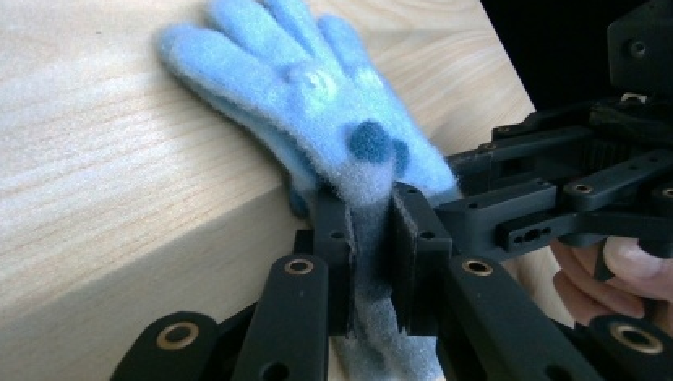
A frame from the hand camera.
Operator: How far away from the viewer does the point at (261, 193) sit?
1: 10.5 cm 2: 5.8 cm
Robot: 1: 10.5 cm
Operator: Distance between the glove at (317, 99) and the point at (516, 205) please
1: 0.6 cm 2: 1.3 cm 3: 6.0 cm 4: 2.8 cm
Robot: 3: 6.0 cm
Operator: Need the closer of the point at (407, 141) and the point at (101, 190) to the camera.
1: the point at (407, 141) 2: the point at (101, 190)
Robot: 2: the point at (101, 190)
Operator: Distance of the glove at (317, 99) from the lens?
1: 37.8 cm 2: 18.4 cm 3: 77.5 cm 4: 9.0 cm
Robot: 4: 9.0 cm
